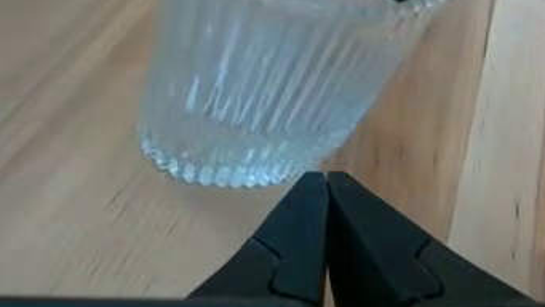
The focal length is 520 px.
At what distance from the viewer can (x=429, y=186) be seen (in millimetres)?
160

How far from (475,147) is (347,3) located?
10.2 centimetres

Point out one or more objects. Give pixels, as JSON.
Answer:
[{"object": "clear vase", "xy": [266, 55]}]

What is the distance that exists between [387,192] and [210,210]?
0.175 feet

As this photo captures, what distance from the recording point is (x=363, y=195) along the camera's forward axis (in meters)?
0.093

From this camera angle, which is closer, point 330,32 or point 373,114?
point 330,32

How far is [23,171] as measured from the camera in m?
0.129

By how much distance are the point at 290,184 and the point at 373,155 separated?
0.031 metres

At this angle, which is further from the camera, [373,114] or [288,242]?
[373,114]

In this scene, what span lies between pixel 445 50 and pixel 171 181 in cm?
12.3

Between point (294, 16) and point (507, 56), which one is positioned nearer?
point (294, 16)

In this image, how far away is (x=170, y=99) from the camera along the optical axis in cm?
12.0

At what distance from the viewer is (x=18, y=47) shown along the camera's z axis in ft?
0.487

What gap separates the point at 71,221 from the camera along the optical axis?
0.412 feet

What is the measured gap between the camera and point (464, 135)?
17.6cm

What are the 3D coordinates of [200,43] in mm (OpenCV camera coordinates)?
(-14, -22, 102)

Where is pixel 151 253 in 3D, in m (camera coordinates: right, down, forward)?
(-0.029, 0.023, 0.126)

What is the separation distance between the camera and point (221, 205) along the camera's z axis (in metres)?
0.138
